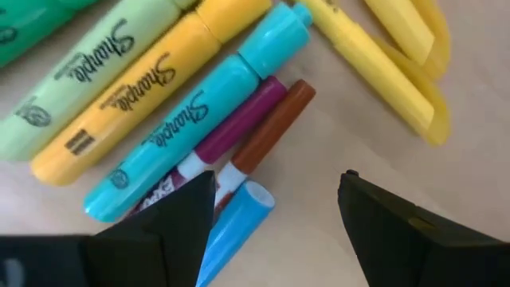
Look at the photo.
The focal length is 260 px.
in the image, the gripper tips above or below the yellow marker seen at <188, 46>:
Below
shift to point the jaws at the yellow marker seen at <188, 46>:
Left 3.6 centimetres, up 5.6 centimetres
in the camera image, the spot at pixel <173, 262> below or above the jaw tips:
Below
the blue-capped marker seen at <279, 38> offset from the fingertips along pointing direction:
1.0 centimetres
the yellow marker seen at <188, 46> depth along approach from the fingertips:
0.8 centimetres
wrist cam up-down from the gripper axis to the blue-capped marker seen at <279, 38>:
Up 5.9 centimetres
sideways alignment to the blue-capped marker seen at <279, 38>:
Left 0.2 centimetres
